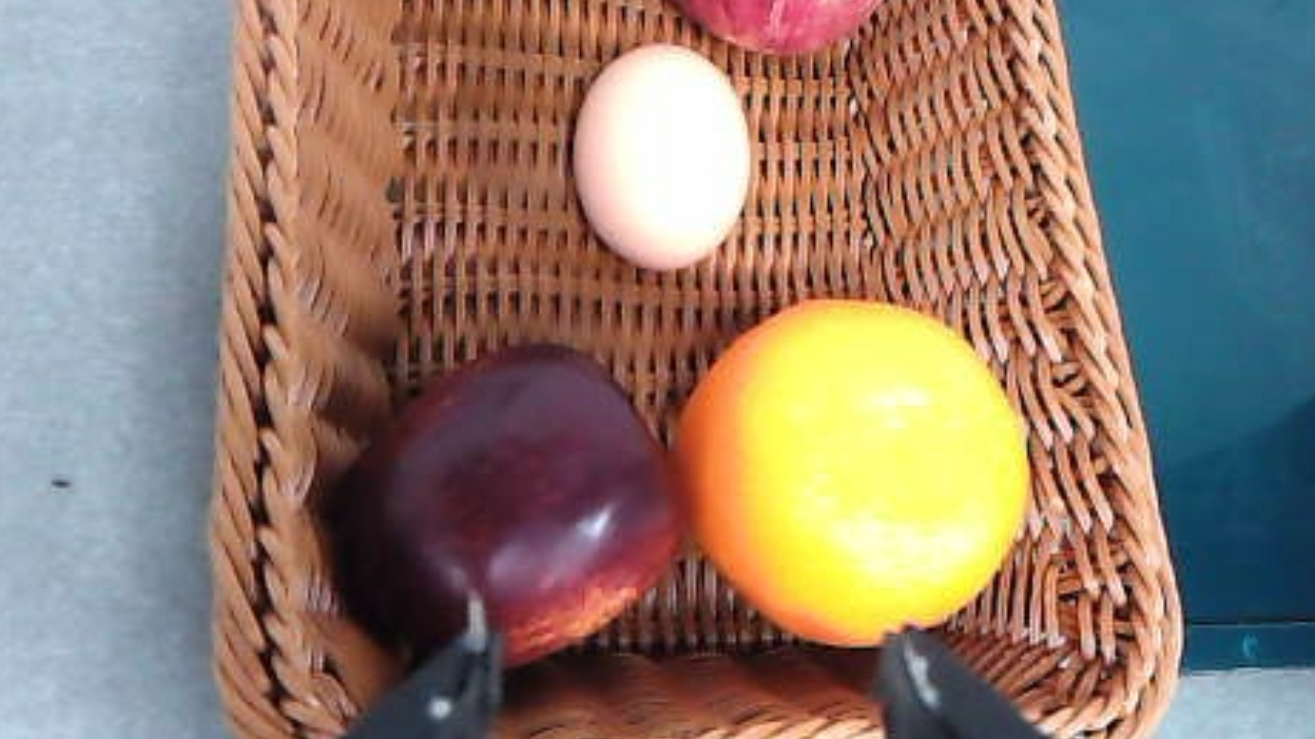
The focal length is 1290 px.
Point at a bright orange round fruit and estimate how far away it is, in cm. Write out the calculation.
Position in the image: (848, 446)
Edge pixels: (733, 345), (977, 589)
Size in pixels = √((977 - 733)² + (589 - 345)²) = 345 px
Actual size ≈ 7.3 cm
Depth = focal length · actual size / size in pixels = 1290 · 7.3 / 345 = 27.3 cm
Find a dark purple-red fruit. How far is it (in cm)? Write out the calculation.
Position in the image: (517, 489)
Edge pixels: (356, 615), (641, 420)
Size in pixels = √((641 - 356)² + (615 - 420)²) = 345 px
Actual size ≈ 6.8 cm
Depth = focal length · actual size / size in pixels = 1290 · 6.8 / 345 = 25.4 cm
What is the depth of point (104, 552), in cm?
28.6
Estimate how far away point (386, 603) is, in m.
0.250
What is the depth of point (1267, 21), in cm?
44.2
